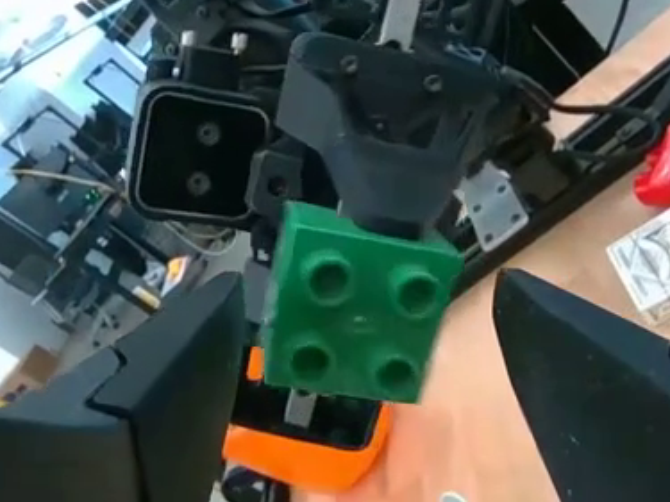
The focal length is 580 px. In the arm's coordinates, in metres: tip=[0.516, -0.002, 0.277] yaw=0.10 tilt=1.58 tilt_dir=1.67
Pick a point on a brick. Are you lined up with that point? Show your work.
Brick: pixel (352, 299)
Going straight down, the gripper lands at: (365, 289)
Offset right in the image ≈ 0.000 m
Offset up in the image ≈ -0.009 m
Image right, in the arm's axes = (cos(yaw), sin(yaw)) = (cos(0.10), sin(0.10)) = (0.995, 0.100)
Image up, in the arm's axes = (-sin(yaw), cos(yaw)) = (-0.100, 0.995)
Move = offset right × image right + offset up × image up = 0.000 × (0.995, 0.100) + (-0.009) × (-0.100, 0.995) = (0.001, -0.009) m
New position = tip + move = (0.516, -0.002) + (0.001, -0.009) = (0.517, -0.011) m
Distance to move = √(0.001² + (-0.009)²) = 0.009 m
Lined up (within 0.02 m)? 0.009 < 0.02, so yes
